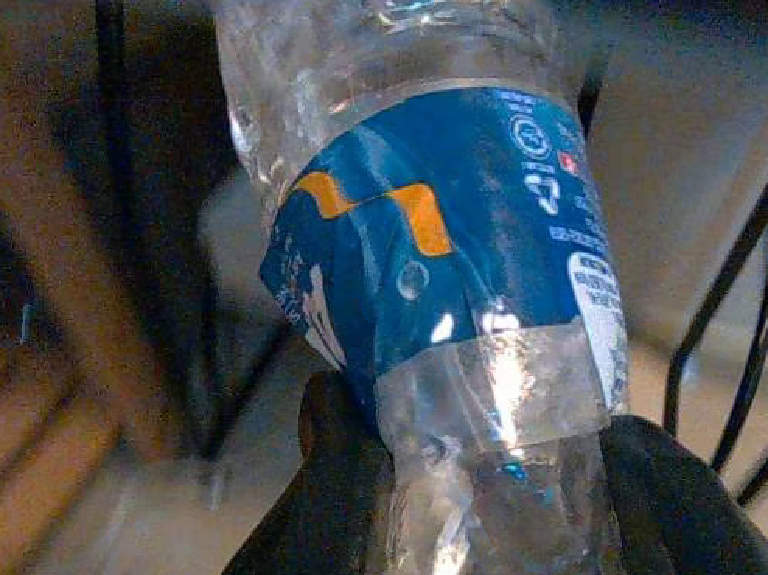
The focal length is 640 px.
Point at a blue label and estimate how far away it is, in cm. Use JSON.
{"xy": [439, 226], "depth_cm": 8.2}
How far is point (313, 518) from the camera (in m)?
0.07
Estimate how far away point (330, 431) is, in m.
0.08
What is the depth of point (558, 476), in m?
0.09
